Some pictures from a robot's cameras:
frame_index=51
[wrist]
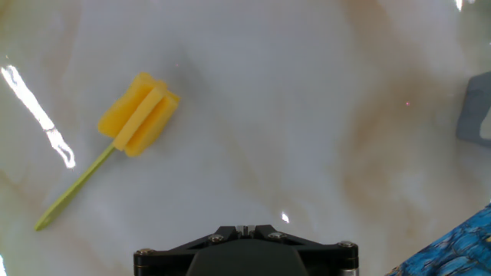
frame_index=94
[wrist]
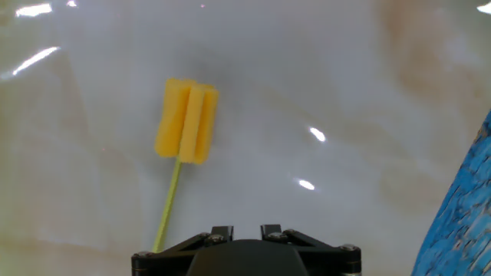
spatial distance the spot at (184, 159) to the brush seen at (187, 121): 3.6 centimetres.
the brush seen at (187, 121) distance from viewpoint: 30.5 centimetres.
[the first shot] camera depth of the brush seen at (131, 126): 32.5 centimetres.
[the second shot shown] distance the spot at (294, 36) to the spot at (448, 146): 20.3 centimetres.
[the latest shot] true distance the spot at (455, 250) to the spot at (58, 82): 44.9 centimetres.
